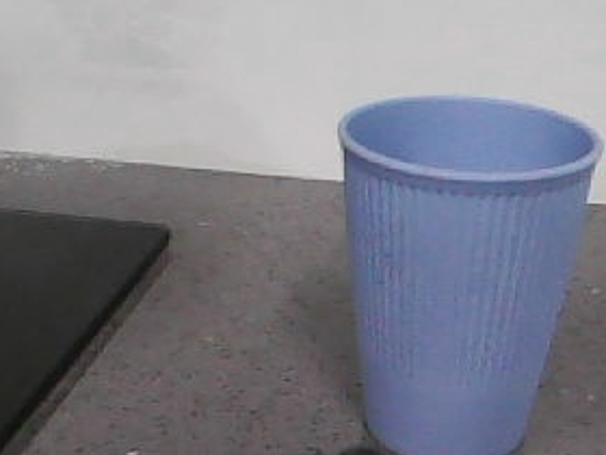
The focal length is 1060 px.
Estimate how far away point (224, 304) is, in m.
0.457
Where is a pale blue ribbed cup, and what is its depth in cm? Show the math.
Pixel: (468, 278)
Edge pixels: (354, 289), (572, 270)
Span in pixels = √((572 − 354)² + (289 − 270)²) = 219 px
Physical span ≈ 6.7 cm
Distance = focal length × physical span ÷ span in pixels = 1060 × 6.7 ÷ 219 = 32.4 cm
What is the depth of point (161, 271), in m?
0.483
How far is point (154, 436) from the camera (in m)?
0.362
